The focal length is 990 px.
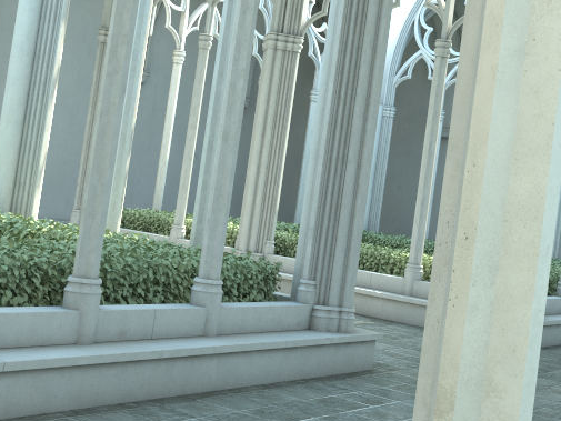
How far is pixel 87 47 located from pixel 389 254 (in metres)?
11.2

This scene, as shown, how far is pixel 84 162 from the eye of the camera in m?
17.9

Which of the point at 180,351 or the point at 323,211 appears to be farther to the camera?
the point at 323,211

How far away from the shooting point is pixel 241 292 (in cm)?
889

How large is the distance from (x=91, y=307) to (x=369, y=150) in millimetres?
3278

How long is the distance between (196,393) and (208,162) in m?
3.37

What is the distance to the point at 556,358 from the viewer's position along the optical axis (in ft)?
39.1

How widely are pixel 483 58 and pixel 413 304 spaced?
1226cm

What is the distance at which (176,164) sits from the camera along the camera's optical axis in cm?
2574

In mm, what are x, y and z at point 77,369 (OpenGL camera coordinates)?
(-1297, -1016, -6594)

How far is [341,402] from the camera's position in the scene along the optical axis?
779 cm

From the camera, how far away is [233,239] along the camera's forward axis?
16.5 meters

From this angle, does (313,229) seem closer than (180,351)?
No

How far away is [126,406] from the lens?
688 cm

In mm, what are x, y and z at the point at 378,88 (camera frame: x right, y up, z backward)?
(915, 1146, -9164)

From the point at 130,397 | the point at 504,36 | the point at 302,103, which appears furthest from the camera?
the point at 302,103

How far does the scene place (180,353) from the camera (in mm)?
7281

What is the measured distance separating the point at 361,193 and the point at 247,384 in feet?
7.15

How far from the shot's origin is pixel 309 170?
9449mm

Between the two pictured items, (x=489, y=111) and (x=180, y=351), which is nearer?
(x=489, y=111)

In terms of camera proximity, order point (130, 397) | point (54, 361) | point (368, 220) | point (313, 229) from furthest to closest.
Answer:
point (368, 220), point (313, 229), point (130, 397), point (54, 361)

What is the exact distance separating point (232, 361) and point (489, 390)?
6384mm

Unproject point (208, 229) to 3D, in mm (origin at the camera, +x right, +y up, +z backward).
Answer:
(-569, -147, -7994)
